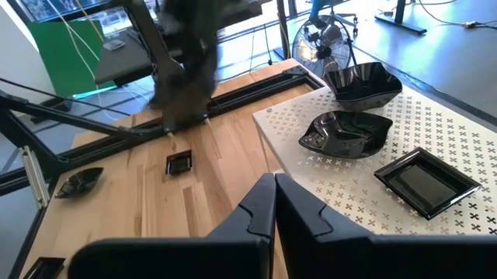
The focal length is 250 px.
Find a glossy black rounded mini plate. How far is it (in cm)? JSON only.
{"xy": [345, 134], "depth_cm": 30.2}
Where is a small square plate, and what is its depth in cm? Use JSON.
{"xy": [178, 165], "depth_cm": 57.4}
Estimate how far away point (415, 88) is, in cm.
199.2
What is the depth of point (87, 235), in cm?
48.7
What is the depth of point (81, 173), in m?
0.607
